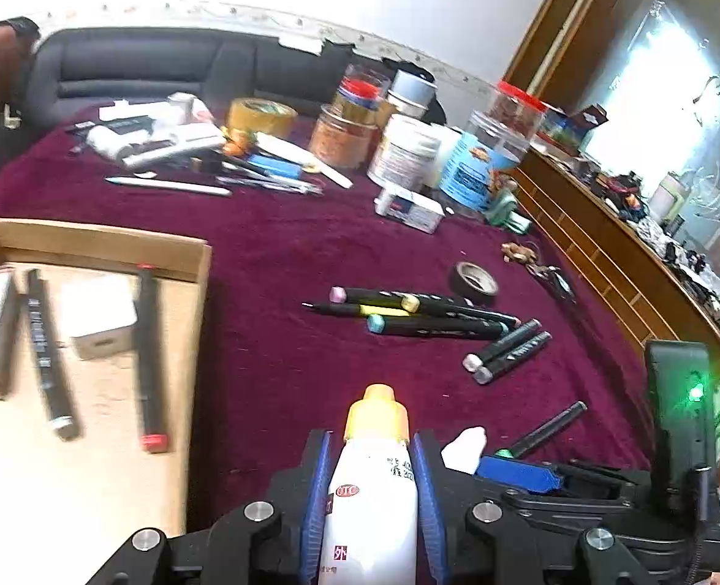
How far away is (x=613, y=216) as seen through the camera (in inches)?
37.66

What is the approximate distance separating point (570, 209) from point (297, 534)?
133.1 centimetres

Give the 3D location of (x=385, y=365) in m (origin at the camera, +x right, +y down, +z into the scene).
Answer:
(0.019, 0.056, 0.283)

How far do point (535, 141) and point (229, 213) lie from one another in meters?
1.34

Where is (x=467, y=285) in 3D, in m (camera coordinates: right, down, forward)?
(0.114, -0.009, 0.390)

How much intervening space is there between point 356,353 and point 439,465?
19.0cm

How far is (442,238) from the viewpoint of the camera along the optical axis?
495 millimetres

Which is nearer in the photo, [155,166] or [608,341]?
[155,166]

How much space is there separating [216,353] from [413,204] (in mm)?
315

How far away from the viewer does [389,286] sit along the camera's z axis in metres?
0.37

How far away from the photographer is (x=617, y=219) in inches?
37.13

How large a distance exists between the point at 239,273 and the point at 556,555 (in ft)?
0.97

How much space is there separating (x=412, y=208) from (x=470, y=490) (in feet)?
1.36

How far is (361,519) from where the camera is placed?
8.3 centimetres

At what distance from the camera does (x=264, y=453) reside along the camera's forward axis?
0.644 ft

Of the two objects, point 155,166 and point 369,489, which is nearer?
point 369,489

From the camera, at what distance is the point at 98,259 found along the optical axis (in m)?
0.24

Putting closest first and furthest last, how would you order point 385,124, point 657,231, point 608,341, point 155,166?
point 155,166 → point 608,341 → point 385,124 → point 657,231

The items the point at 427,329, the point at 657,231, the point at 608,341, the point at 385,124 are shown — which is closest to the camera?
the point at 427,329

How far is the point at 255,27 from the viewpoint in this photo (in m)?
1.29

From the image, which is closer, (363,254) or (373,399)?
(373,399)

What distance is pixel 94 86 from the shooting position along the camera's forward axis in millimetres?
992

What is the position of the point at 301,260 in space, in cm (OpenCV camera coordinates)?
(-5.4, -3.0, 34.6)
